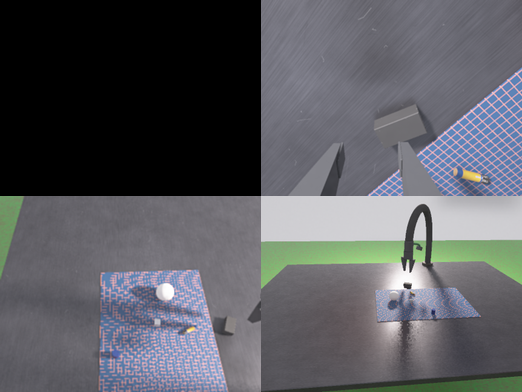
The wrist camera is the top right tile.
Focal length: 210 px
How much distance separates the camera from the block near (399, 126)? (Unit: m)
Around 0.217m

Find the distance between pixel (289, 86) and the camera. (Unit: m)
Around 0.215m

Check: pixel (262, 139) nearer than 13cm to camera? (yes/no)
No

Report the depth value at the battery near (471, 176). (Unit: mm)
Around 259mm

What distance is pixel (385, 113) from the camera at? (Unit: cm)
Around 23.3cm

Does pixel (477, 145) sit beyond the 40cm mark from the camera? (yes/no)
No

